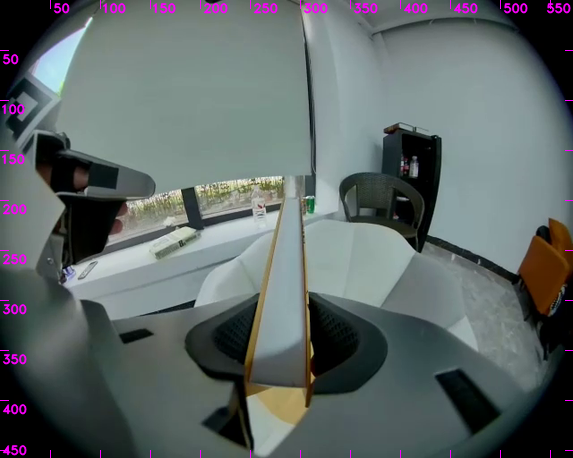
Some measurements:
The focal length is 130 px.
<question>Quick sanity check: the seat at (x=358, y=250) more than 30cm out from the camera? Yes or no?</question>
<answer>Yes.</answer>
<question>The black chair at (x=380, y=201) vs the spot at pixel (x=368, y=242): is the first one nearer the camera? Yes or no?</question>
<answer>No.</answer>
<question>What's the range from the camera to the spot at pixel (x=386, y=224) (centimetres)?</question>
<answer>Approx. 76.9cm.</answer>
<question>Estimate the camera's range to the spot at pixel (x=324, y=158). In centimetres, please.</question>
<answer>Approx. 95.3cm.</answer>
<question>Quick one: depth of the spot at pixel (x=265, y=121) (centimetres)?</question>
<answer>Approx. 73.3cm.</answer>
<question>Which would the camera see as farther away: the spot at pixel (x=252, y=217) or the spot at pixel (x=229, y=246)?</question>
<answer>The spot at pixel (x=252, y=217).</answer>
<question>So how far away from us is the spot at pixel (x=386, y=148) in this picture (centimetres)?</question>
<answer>Approx. 100.0cm.</answer>
